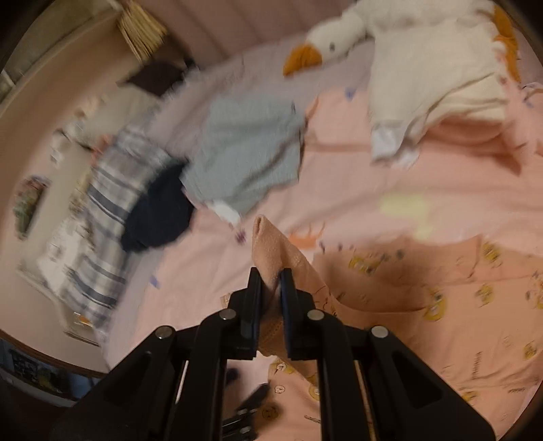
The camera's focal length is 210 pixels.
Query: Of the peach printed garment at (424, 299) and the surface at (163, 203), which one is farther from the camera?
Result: the surface at (163, 203)
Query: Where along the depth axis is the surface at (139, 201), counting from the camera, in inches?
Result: 20.2 in
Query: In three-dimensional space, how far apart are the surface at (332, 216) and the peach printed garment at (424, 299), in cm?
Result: 16.6 cm
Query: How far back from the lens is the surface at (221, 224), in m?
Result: 0.409 m
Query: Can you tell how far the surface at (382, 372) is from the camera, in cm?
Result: 4.6 cm
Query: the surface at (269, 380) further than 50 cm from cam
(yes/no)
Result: no
